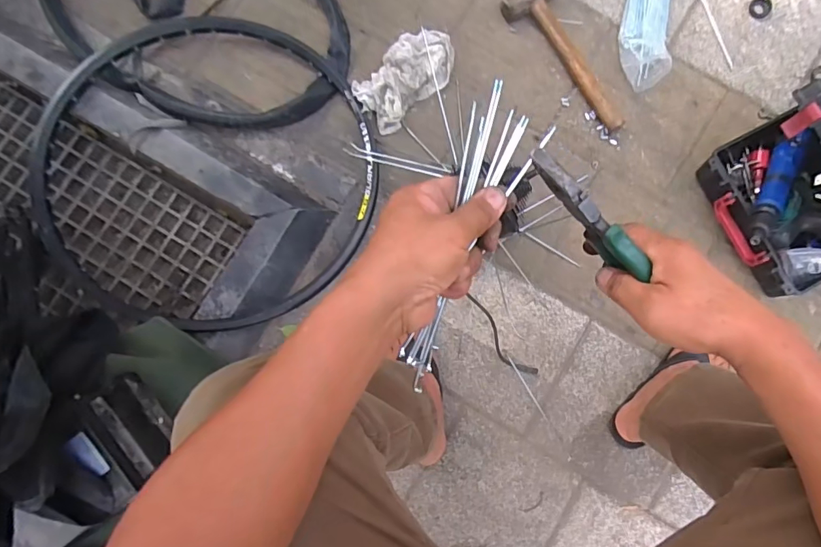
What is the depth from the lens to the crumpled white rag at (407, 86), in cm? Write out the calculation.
Edges: (367, 111), (449, 36)
Real size parallel to the image plane ~ 20.1 cm
Size in pixels = sqrt((449 - 367)**2 + (111 - 36)**2) = 111 px
Focal length ~ 470 px
Distance = focal length * real size / size in pixels = 470 * 20.1 / 111 = 85.1 cm
